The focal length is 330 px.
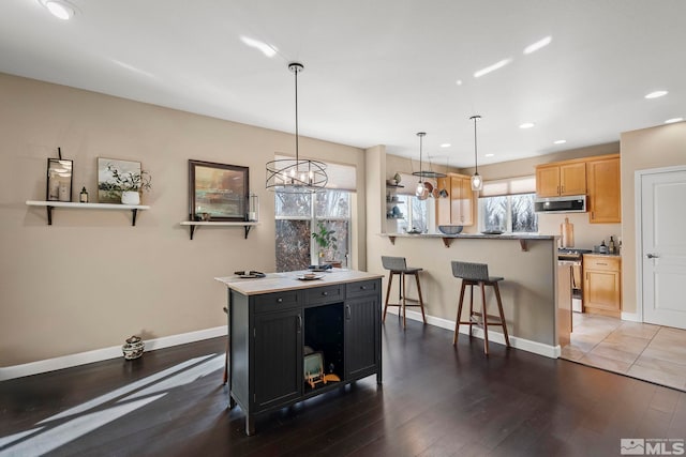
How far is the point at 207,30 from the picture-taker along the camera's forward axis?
2.29 meters

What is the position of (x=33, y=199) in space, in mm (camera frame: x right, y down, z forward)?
(-2831, -265, 3031)

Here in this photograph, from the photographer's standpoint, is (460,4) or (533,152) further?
(533,152)

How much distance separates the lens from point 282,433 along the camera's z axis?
214cm

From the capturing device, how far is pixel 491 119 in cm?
417

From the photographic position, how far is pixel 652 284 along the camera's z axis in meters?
4.45

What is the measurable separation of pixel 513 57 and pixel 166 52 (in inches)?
108

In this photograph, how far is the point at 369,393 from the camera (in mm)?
2662

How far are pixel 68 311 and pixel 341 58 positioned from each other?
11.3 feet

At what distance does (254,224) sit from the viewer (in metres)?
4.22

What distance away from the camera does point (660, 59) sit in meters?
2.65

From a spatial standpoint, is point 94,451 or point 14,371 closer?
point 94,451

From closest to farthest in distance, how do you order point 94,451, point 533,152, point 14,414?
point 94,451
point 14,414
point 533,152

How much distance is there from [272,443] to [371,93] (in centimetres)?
309

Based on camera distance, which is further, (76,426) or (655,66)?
(655,66)

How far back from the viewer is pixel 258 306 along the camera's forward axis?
2197 mm

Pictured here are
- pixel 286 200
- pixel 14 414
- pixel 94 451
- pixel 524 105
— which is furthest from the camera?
pixel 286 200

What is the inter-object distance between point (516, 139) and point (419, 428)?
15.1 ft

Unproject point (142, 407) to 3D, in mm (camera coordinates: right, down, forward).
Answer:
(-1494, 1331, 2461)

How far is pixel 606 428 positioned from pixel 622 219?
367cm

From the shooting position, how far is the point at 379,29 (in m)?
2.27

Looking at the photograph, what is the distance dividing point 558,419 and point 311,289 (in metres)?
1.94

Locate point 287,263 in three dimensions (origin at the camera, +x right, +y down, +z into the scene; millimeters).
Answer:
(-800, 513, 4801)
